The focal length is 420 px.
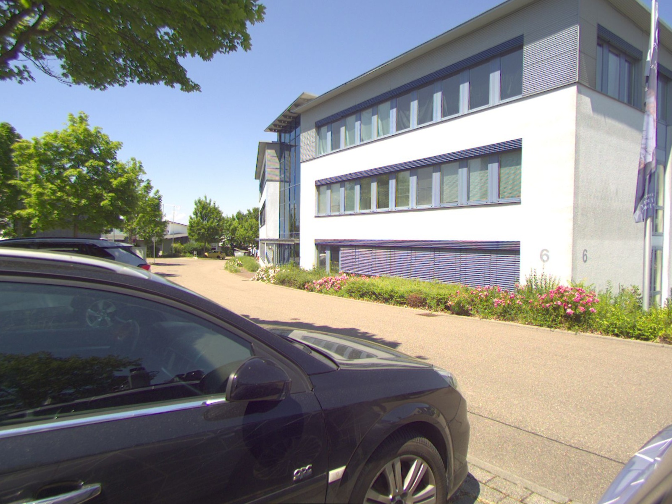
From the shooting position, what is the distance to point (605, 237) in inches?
534

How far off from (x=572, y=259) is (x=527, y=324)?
4247 mm

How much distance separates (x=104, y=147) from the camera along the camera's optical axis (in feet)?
71.9

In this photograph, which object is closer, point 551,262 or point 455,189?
point 551,262

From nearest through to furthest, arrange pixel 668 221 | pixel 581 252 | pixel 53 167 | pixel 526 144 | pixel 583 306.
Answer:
pixel 583 306
pixel 581 252
pixel 526 144
pixel 668 221
pixel 53 167

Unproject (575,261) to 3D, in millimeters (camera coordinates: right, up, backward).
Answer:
(6944, -261, -12513)

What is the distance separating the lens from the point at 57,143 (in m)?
20.8

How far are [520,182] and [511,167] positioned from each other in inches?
23.9

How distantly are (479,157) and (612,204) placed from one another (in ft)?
14.3

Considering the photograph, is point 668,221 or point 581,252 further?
point 668,221

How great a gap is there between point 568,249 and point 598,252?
1.48 metres

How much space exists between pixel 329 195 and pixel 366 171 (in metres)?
3.44

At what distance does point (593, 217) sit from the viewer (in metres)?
13.0

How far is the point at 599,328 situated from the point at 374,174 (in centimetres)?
1252

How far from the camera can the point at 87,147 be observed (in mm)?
22238

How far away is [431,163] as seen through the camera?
17.0m

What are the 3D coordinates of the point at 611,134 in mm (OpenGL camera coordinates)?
(8658, 3568, -13566)

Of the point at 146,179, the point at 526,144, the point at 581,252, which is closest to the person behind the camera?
the point at 581,252

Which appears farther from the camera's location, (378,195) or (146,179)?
(146,179)

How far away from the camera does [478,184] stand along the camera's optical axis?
50.3 feet

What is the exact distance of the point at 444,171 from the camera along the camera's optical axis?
55.1 feet

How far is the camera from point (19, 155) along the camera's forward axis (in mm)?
21501

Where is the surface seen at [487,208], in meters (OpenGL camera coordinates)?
(5.25, 1.46, -14.76)
